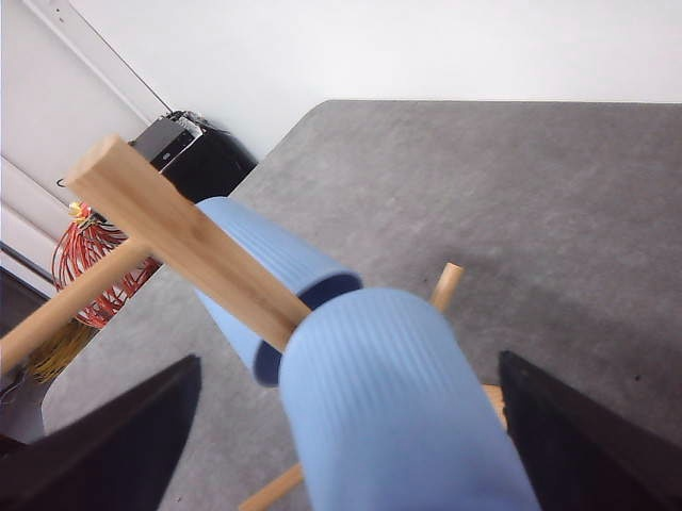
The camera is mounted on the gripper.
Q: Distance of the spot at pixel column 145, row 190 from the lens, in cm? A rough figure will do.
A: 13 centimeters
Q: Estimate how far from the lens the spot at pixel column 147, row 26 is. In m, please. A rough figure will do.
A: 1.16 meters
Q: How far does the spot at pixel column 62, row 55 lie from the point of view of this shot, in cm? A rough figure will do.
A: 158 centimeters
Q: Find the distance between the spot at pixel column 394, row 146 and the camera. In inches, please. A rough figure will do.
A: 29 inches
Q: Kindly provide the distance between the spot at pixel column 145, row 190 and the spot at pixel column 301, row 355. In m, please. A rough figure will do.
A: 0.07 meters
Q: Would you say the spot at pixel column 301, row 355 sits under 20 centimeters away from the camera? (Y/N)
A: Y
